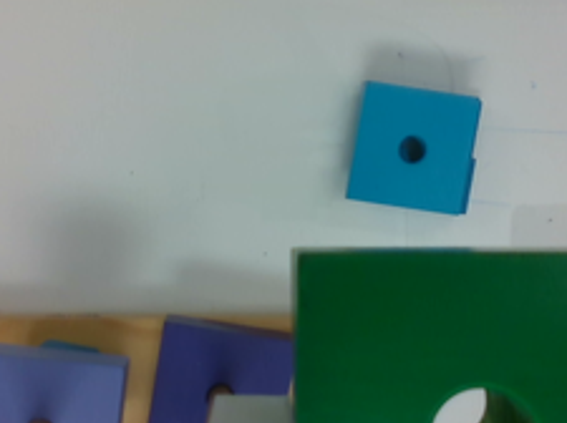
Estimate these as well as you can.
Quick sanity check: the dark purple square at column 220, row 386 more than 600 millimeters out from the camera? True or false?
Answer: False.
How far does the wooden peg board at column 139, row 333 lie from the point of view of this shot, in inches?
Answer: 18.2 inches.
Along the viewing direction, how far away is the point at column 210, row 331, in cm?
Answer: 44.9 centimeters.
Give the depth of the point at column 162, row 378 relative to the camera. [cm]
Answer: 45.2 centimeters.
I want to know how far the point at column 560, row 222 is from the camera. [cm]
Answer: 49.1 centimeters.
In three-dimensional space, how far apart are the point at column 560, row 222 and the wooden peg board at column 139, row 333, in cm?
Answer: 27.0 centimeters.
